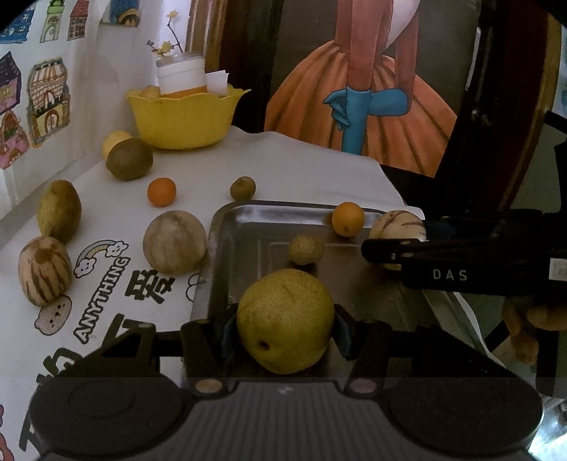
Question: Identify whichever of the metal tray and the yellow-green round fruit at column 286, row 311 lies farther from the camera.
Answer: Looks like the metal tray.

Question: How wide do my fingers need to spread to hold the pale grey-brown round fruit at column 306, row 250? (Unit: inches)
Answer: Somewhere near 1.1 in.

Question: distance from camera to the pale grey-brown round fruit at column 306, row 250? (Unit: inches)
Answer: Maybe 8.1 in.

